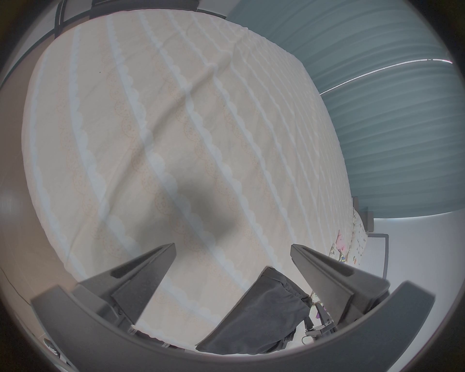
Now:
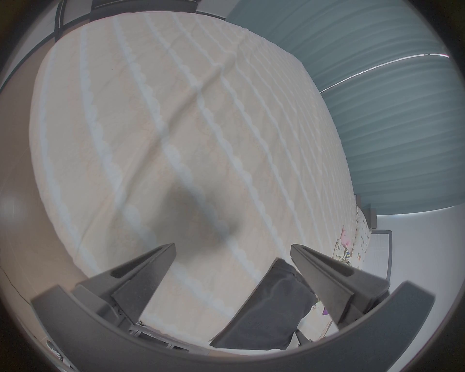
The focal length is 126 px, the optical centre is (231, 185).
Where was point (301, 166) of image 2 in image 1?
[297, 172]
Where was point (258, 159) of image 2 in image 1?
[249, 166]
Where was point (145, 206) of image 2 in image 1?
[129, 218]
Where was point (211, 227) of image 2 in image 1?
[196, 238]
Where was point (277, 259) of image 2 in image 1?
[266, 267]
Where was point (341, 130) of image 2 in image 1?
[340, 133]
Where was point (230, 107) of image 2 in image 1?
[221, 110]
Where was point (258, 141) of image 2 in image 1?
[251, 147]
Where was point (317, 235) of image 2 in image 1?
[311, 242]
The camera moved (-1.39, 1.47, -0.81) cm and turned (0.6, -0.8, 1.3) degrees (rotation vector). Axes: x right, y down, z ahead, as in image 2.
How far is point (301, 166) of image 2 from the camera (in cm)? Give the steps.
In image 1: (297, 172)
Lens distortion: too large to triangulate
Estimated depth: about 30.1 cm
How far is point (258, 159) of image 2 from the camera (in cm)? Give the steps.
In image 1: (249, 166)
Lens distortion: small
Without the rotation = (249, 166) rotated by (-0.6, 0.8, -1.3) degrees = (250, 167)
Disparity in x = 250 - 258 = -8 px, too small to triangulate
Estimated depth: about 21.3 cm
